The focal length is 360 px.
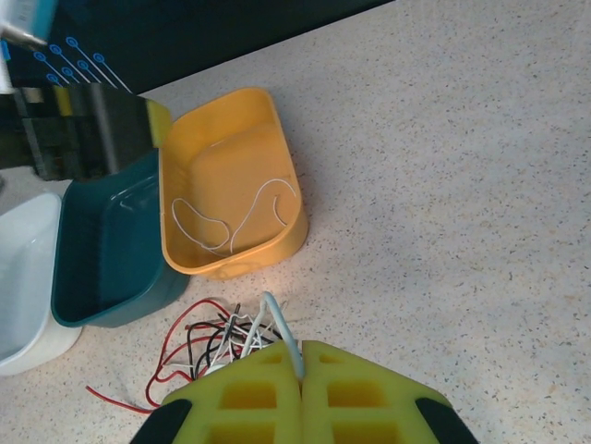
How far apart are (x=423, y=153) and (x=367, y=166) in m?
0.065

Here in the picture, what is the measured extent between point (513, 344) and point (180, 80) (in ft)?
2.107

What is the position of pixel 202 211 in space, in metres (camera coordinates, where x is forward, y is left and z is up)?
(0.479, 0.125, 0.019)

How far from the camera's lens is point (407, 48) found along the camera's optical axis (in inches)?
19.37

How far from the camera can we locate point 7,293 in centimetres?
53.5

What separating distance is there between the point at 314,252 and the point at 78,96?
26.2cm

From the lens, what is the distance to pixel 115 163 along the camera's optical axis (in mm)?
245

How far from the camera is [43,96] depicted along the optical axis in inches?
9.30

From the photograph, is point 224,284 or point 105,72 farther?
point 105,72

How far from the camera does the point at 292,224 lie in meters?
0.352

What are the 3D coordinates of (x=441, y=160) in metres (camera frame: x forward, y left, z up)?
(0.399, -0.161, 0.072)

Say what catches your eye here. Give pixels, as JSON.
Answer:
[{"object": "white cable", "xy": [284, 332]}]

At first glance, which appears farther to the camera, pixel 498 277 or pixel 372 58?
pixel 372 58

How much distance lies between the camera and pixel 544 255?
0.321m

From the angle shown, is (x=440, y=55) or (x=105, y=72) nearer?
(x=440, y=55)

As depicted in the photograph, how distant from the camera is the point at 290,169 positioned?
1.255 feet

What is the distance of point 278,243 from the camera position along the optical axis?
35.3cm

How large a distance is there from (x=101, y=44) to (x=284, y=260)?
1.656 feet
